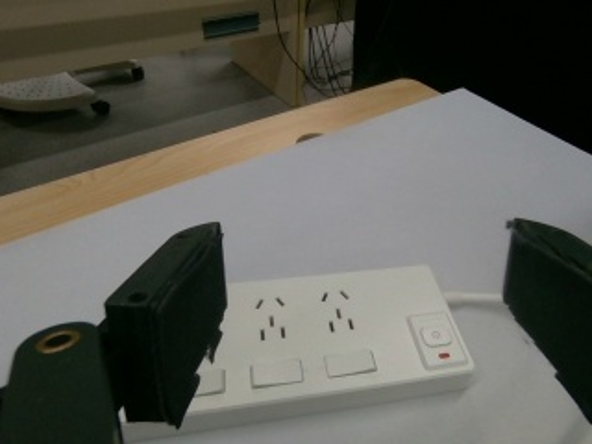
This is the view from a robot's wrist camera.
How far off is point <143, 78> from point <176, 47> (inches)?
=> roughly 26 in
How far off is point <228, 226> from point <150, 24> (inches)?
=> roughly 46 in
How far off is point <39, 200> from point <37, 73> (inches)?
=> roughly 40 in
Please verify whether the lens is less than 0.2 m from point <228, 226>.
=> no
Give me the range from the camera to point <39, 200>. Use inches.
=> roughly 16 in
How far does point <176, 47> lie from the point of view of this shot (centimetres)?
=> roughly 135 cm
